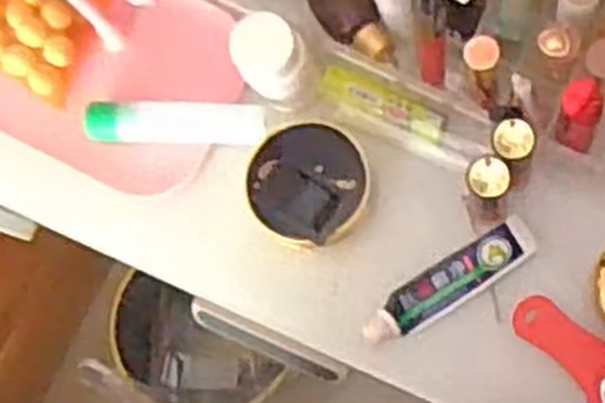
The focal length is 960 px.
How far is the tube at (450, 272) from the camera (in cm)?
56.8
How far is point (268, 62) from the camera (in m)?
0.538
